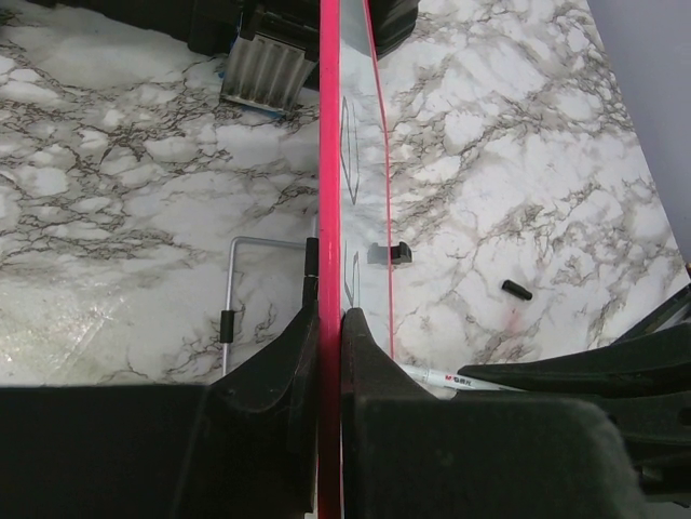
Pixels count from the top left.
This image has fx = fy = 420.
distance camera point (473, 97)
20.8 inches
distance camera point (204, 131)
14.3 inches
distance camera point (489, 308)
18.9 inches
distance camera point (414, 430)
1.6 inches
